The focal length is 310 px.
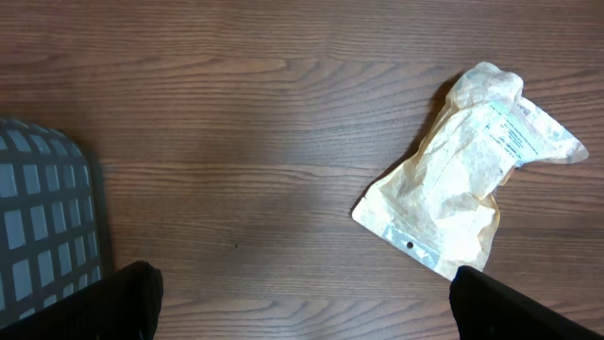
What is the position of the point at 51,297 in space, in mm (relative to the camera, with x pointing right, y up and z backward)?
(-198, -99, -238)

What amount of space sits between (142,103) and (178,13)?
0.370ft

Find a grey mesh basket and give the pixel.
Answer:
(42,222)

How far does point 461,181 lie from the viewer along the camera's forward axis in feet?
1.08

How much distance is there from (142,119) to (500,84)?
1.294 ft

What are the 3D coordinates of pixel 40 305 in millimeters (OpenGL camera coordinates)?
(-195, -100, -225)

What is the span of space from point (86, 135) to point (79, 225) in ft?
0.41

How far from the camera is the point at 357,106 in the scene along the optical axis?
36.2cm

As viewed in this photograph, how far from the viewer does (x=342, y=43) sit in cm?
35.9

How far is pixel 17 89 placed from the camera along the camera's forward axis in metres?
0.35

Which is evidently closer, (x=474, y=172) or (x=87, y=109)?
(x=474, y=172)

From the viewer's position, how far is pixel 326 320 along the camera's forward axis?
0.37m

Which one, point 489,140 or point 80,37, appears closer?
point 489,140

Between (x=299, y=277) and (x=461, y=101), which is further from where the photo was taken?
(x=299, y=277)

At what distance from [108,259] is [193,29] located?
0.29 meters

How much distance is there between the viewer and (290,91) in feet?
1.18

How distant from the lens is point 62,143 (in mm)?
291

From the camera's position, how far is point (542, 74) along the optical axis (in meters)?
0.36
